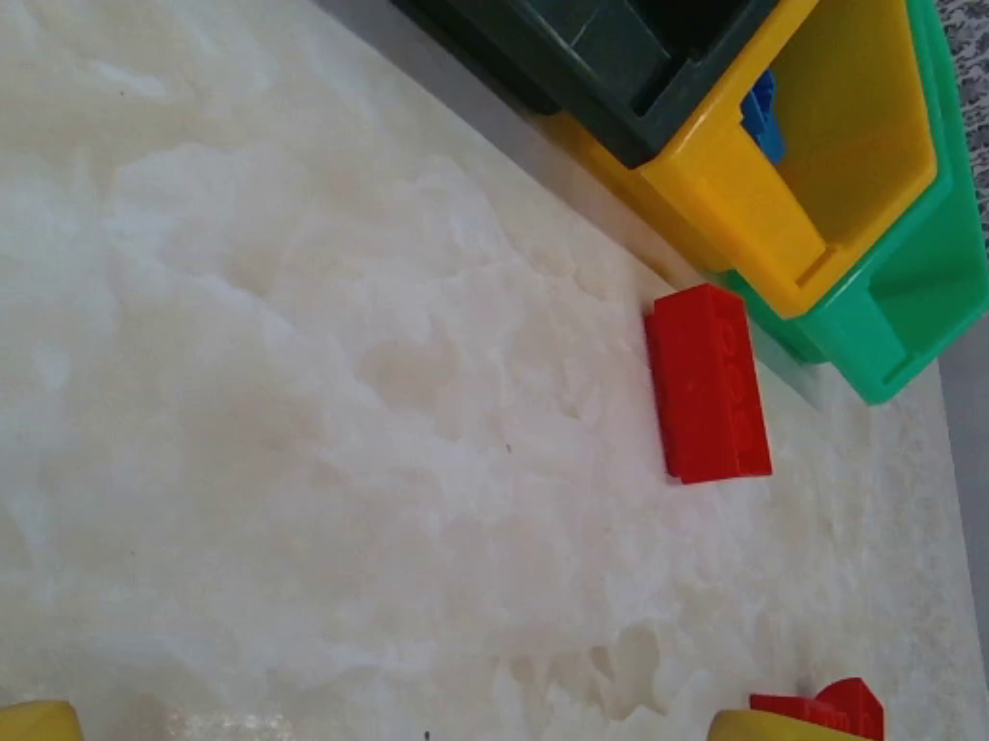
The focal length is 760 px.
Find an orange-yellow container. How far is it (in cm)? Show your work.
Location: (795, 222)
Opposite edges: (656, 228), (920, 90)
Apparent size = √((920 - 656)² + (228 - 90)²) = 298 px
Physical size ≈ 10.4 cm
Depth = focal length · physical size / apparent size = 760 · 10.4 / 298 = 26.5 cm
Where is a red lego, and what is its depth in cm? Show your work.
Location: (710, 412)
Opposite edges: (689, 289), (721, 479)
Apparent size = √((721 - 689)² + (479 - 289)²) = 193 px
Physical size ≈ 6.3 cm
Depth = focal length · physical size / apparent size = 760 · 6.3 / 193 = 24.8 cm
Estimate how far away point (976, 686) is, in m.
0.573
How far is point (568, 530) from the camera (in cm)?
20.7
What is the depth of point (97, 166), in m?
0.125
